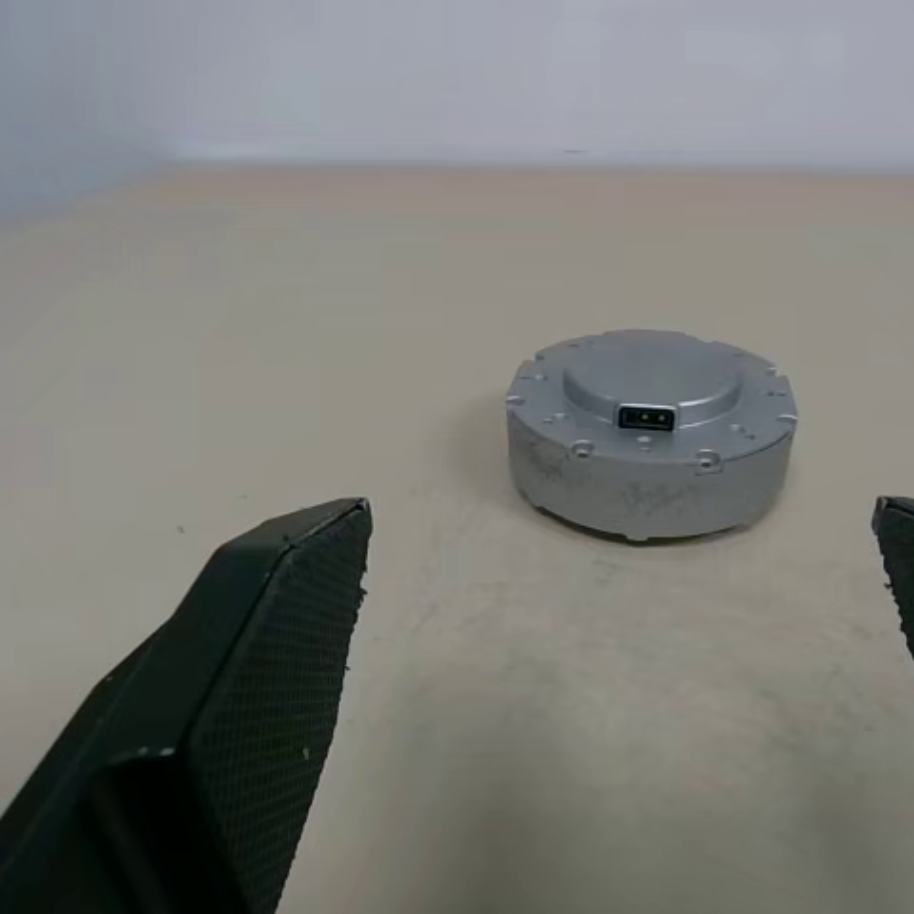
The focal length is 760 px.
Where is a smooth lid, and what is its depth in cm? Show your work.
Position in the image: (650, 383)
Endpoints: (567, 361), (740, 388)
Apparent span = √((740 − 567)² + (388 − 361)²) = 175 px
Real span ≈ 5.1 cm
Depth = focal length × real span / apparent span = 760 × 5.1 / 175 = 22.1 cm
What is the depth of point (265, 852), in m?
0.067
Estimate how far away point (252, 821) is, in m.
0.065
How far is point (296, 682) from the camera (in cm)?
7.4
